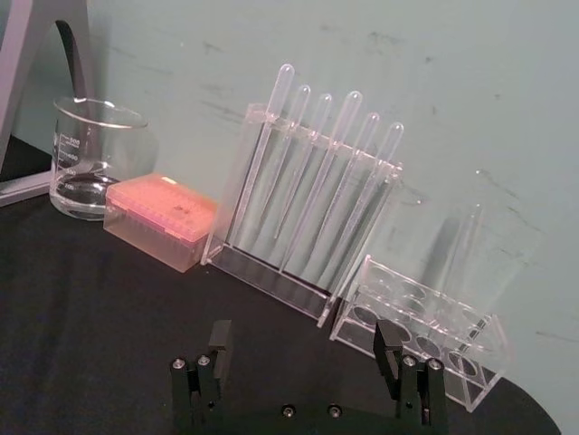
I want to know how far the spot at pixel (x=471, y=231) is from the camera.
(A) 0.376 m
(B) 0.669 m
A

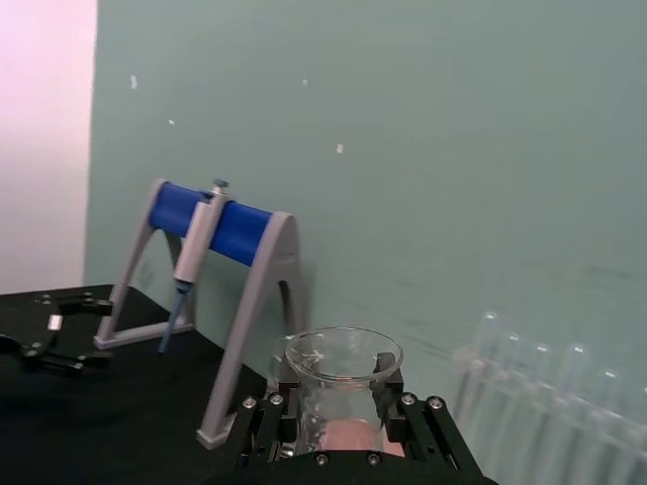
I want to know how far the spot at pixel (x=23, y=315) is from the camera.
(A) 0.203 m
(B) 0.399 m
B

